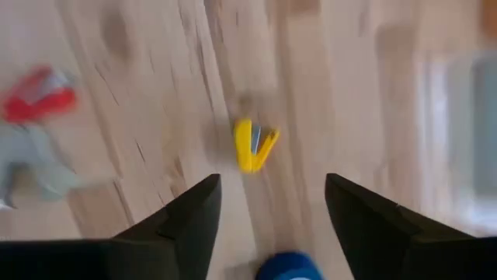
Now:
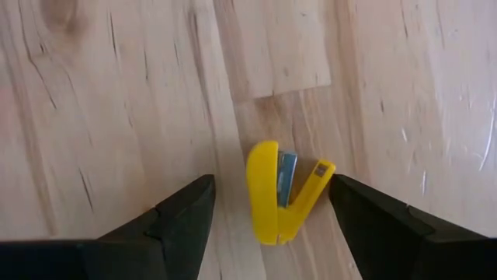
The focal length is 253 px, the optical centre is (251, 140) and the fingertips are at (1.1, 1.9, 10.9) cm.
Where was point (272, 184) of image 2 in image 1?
[248, 144]
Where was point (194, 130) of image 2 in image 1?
[202, 114]
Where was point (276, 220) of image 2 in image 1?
[251, 161]
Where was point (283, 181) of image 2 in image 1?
[253, 140]
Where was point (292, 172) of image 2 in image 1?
[258, 135]
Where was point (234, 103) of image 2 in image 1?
[224, 98]
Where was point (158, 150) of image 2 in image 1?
[182, 126]
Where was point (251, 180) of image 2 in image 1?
[237, 143]
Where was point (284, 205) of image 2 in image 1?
[254, 153]
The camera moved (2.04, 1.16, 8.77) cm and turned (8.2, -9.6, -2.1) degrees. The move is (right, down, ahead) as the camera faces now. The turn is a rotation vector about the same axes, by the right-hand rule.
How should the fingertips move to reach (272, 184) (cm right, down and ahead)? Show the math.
In image 1: (248, 144)
Lens distortion: small
Without the rotation = (248, 144) rotated by (-8.2, 9.6, 2.1) degrees = (290, 182)
Disparity in x = 290 - 272 = 18 px
Pixels from centre = 290 - 251 = 39 px
Depth = (focal length * move right - pixels from centre * move ahead) / disparity = (253 * 2.04 - 39 * 8.77) / 18 = (516.12 - 342.03) / 18 = 174.09 / 18 = 9.7 cm
Right of the camera = (x - centre x) * depth / focal length = (272 - 251) * 9.7 / 253 = 0.8 cm
Down from the camera = (y - centre y) * depth / focal length = (184 - 140) * 9.7 / 253 = 1.7 cm
From the fingertips = (right, down, depth) - fingertips = (0.8, 1.7, 9.7) - (1.1, 1.9, 10.9) = (-0.3, -0.2, -1.2) cm
Would closing now pinch that exact spot? yes
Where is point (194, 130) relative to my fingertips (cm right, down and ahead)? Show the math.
In image 1: (202, 114)
Lens distortion: small
Without the rotation = (202, 114) rotated by (-8.2, 9.6, 2.1) degrees = (245, 150)
Disparity in x = 245 - 194 = 51 px
Pixels from centre = 245 - 251 = -6 px
Depth = (focal length * move right - pixels from centre * move ahead) / disparity = (253 * 2.04 - (-6) * 8.77) / 51 = (516.12 - (-52.62)) / 51 = 568.74 / 51 = 11.2 cm
Right of the camera = (x - centre x) * depth / focal length = (194 - 251) * 11.2 / 253 = -2.5 cm
Down from the camera = (y - centre y) * depth / focal length = (130 - 140) * 11.2 / 253 = -0.4 cm
From the fingertips = (right, down, depth) - fingertips = (-2.5, -0.4, 11.2) - (1.1, 1.9, 10.9) = (-3.6, -2.3, 0.3) cm
Would closing now pinch that exact spot? no
